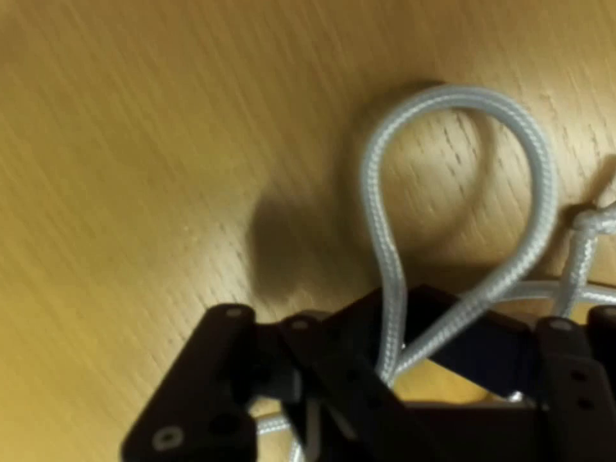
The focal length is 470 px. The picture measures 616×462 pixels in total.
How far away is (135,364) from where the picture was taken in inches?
6.84

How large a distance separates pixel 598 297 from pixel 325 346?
10.1cm

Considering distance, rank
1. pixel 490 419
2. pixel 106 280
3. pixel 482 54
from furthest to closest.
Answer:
pixel 106 280
pixel 482 54
pixel 490 419

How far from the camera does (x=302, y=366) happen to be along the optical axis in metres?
0.10

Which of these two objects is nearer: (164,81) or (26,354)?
(164,81)

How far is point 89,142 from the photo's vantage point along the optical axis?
0.498ft

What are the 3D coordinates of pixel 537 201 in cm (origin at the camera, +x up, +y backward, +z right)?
(0.9, -13.8, 6.8)

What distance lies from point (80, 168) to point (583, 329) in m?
0.16

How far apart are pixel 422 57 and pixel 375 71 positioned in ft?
0.05

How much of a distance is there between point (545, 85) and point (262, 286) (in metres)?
0.11

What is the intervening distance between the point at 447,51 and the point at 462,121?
0.069 ft

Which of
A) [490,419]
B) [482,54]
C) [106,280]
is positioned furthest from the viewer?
[106,280]

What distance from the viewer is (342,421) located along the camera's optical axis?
8.3 centimetres

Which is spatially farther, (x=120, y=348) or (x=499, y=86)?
(x=120, y=348)

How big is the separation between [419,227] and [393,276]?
0.02m

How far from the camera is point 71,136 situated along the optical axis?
152 mm

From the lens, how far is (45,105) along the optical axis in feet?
0.49

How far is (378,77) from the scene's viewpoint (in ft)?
0.47

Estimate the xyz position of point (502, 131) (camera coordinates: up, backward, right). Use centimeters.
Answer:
(3.1, -14.5, 6.0)

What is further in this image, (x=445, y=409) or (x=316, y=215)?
(x=316, y=215)

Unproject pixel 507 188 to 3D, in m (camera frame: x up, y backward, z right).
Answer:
(0.013, -0.150, 0.064)

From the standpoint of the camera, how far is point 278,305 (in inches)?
6.48

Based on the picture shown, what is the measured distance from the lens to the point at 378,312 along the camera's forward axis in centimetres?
14.9
